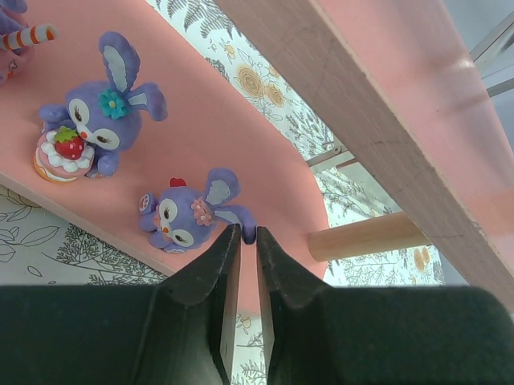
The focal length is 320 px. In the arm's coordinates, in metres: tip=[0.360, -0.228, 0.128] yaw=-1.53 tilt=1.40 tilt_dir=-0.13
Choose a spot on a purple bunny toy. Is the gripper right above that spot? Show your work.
Purple bunny toy: pixel (181, 218)
Where the gripper would land: (247, 233)
Gap right in the picture ≈ -0.019 m
Gap up in the picture ≈ 0.011 m
Picture right, in the arm's axes = (cos(yaw), sin(yaw)) = (cos(-1.53), sin(-1.53)) = (0.041, -0.999)
Picture up, in the arm's axes = (-sin(yaw), cos(yaw)) = (0.999, 0.041)
Move = gap right · picture right + gap up · picture up = -0.019 · (0.041, -0.999) + 0.011 · (0.999, 0.041) = (0.010, 0.019) m
New position = tip + move = (0.360, -0.228) + (0.010, 0.019) = (0.370, -0.209) m
Distance to move = √(0.010² + 0.019²) = 0.021 m
Lined up (within 0.02 m)? 0.021 ≥ 0.02, so no
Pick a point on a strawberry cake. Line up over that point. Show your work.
Strawberry cake: pixel (63, 156)
Where the gripper would land: (247, 233)
Gap right in the picture ≈ -0.075 m
Gap up in the picture ≈ 0.036 m
Picture right, in the arm's axes = (cos(yaw), sin(yaw)) = (cos(-1.53), sin(-1.53)) = (0.041, -0.999)
Picture up, in the arm's axes = (-sin(yaw), cos(yaw)) = (0.999, 0.041)
Move = gap right · picture right + gap up · picture up = -0.075 · (0.041, -0.999) + 0.036 · (0.999, 0.041) = (0.033, 0.076) m
New position = tip + move = (0.360, -0.228) + (0.033, 0.076) = (0.393, -0.152) m
Distance to move = √(0.033² + 0.076²) = 0.083 m
Already lined up (within 0.02 m)? 0.083 ≥ 0.02, so no
